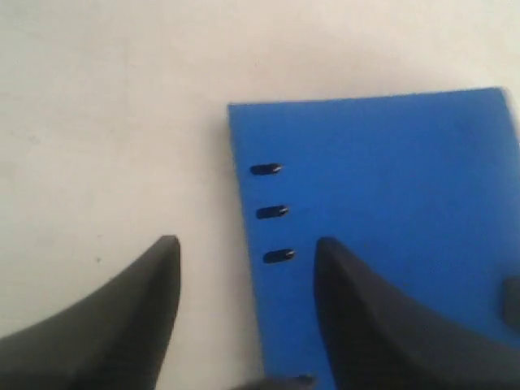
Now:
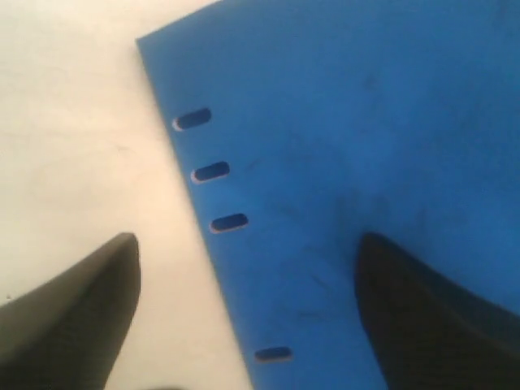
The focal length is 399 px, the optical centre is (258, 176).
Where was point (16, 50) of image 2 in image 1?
[152, 98]
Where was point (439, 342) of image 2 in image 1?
on the gripper
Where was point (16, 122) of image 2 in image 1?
[145, 147]
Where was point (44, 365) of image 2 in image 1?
on the gripper
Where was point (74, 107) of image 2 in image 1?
[183, 142]
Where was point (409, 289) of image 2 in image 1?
on the gripper
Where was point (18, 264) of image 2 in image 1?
[129, 251]
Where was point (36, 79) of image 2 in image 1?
[162, 119]
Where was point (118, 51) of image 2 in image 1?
[218, 108]
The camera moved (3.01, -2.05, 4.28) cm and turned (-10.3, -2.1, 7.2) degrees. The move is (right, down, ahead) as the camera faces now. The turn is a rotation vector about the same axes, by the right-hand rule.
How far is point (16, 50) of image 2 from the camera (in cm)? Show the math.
Match in image 1: (152, 98)
Lens distortion: small
Corrected for the turn = (152, 98) rotated by (10.3, 2.1, -7.2) degrees = (149, 35)
Shift in x = 149 - 16 = 133 px
Pixels from centre = 149 - 258 = -109 px
Depth = (focal length * move right - pixels from centre * move ahead) / shift = (399 * 3.01 - (-109) * 4.28) / 133 = (1200.99 - (-466.52)) / 133 = 1667.51 / 133 = 12.5 cm
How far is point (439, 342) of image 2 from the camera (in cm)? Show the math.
Match in image 1: it moves with the camera, so can't triangulate
Depth by eye ≈ 7.7 cm
